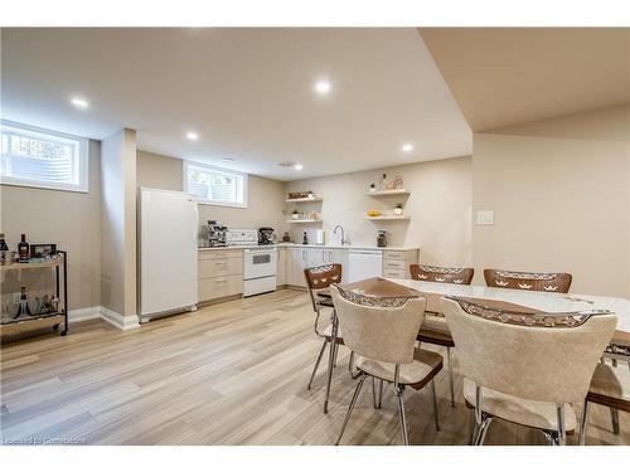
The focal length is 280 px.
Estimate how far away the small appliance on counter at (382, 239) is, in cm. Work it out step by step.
Endpoints: (382, 229), (381, 247)
Real size ≈ 32.9 cm
Size in the image = sqrt((382 - 381)^2 + (247 - 229)^2) = 18 px
Distance = focal length * real size / size in the image = 280 * 32.9 / 18 = 511.8 cm
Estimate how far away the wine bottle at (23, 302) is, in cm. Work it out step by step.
Endpoints: (21, 287), (27, 317)
Real size ≈ 33.9 cm
Size in the image = sqrt((27 - 21)^2 + (317 - 287)^2) = 31 px
Distance = focal length * real size / size in the image = 280 * 33.9 / 31 = 306.2 cm
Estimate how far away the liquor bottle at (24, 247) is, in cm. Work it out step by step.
Endpoints: (23, 233), (23, 261)
Real size ≈ 29.7 cm
Size in the image = 261 - 233 = 28 px
Distance = focal length * real size / size in the image = 280 * 29.7 / 28 = 297.0 cm
